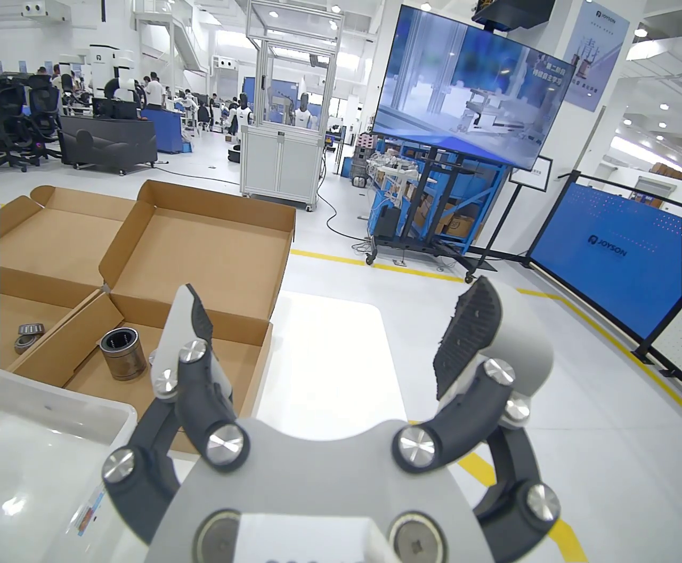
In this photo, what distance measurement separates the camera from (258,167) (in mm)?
2930

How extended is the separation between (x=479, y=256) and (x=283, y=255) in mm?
2302

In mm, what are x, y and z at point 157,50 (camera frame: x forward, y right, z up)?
(4805, -3490, 4502)

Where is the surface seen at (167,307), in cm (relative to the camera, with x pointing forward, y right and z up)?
(47.7, -30.8, -6.7)

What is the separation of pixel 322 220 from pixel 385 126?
1366mm

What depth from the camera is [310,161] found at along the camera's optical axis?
9.392 feet

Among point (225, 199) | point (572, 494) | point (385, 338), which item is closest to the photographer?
point (225, 199)

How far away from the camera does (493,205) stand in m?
2.082

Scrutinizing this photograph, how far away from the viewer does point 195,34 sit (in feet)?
17.521

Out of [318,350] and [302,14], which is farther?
[302,14]

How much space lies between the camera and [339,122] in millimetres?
4442

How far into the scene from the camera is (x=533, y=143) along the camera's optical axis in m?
1.708

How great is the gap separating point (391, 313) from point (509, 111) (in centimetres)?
158.4

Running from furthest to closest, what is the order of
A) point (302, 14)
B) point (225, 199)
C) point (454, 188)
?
1. point (302, 14)
2. point (454, 188)
3. point (225, 199)

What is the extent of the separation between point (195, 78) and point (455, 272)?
7224mm

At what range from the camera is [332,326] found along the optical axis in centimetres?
59.7

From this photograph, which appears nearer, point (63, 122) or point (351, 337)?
point (351, 337)

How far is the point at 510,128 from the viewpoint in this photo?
5.473 feet

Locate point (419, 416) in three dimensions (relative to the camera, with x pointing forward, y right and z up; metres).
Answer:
(1.073, 0.381, -0.618)

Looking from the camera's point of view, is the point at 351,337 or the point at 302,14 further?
the point at 302,14

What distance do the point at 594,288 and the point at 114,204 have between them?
10.096 ft

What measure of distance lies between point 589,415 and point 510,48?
2174mm

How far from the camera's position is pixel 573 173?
6.721 feet
